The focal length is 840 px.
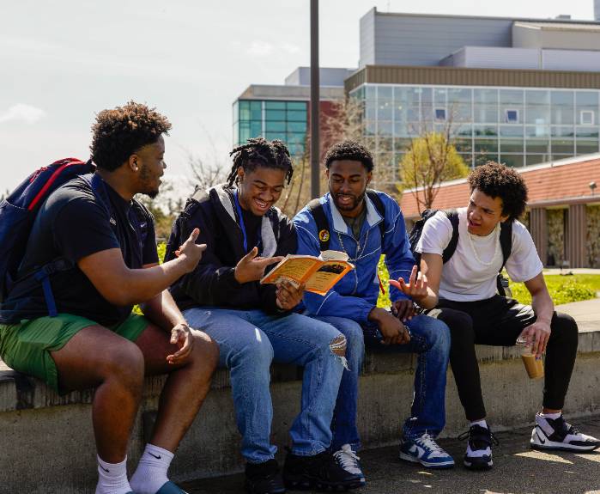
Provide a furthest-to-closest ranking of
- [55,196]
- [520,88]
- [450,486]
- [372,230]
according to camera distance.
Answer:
1. [520,88]
2. [372,230]
3. [450,486]
4. [55,196]

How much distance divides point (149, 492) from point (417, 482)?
1429 millimetres

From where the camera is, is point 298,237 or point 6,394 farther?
point 298,237

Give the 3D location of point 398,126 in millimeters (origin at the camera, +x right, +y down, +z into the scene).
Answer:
(6898, -8397, 58844)

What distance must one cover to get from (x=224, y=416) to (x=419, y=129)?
176 feet

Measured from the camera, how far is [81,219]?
3.39 m

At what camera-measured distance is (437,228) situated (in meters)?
5.02

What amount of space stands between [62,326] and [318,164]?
9343 millimetres

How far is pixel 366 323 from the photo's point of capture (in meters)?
4.68

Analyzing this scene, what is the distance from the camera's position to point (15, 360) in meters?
3.59

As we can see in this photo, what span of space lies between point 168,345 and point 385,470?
1.47 m

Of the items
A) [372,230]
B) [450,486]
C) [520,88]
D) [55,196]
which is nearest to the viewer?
[55,196]

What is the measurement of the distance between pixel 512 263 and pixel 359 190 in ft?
3.66

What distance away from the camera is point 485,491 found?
4.09m

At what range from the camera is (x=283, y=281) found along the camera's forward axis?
4.03m

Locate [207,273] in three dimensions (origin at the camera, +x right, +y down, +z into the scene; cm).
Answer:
(-45, 13, 408)

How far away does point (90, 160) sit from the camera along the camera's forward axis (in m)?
3.80

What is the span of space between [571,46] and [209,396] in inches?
2725

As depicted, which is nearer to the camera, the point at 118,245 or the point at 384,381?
the point at 118,245

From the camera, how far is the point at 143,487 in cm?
351

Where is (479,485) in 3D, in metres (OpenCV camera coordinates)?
(0.89, 1.19, 4.20)

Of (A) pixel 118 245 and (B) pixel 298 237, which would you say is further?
(B) pixel 298 237

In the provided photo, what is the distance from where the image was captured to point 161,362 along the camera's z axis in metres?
3.74
